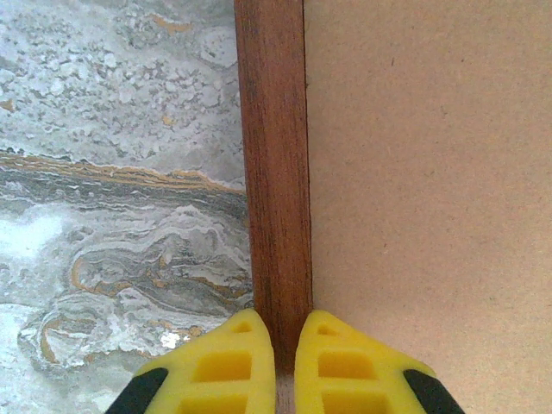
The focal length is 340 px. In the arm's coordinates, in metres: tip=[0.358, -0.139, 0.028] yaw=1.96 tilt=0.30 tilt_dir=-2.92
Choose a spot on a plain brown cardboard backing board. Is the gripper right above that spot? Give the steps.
Plain brown cardboard backing board: pixel (429, 92)
Spot straight below the gripper: (283, 317)
Error right in the picture: about 0.040 m
Error up in the picture: about 0.066 m
Picture right, in the arm's axes = (cos(yaw), sin(yaw)) = (cos(1.96), sin(1.96)) = (-0.379, 0.925)
Picture up, in the arm's axes = (-sin(yaw), cos(yaw)) = (-0.925, -0.379)
Move = error right * picture right + error up * picture up = 0.040 * (-0.379, 0.925) + 0.066 * (-0.925, -0.379) = (-0.076, 0.012) m
Goal = tip + move = (0.358, -0.139) + (-0.076, 0.012) = (0.282, -0.127) m
Distance to move = sqrt((-0.076)^2 + 0.012^2) = 0.077 m
Lined up (within 0.02 m)? 0.077 >= 0.02, so no
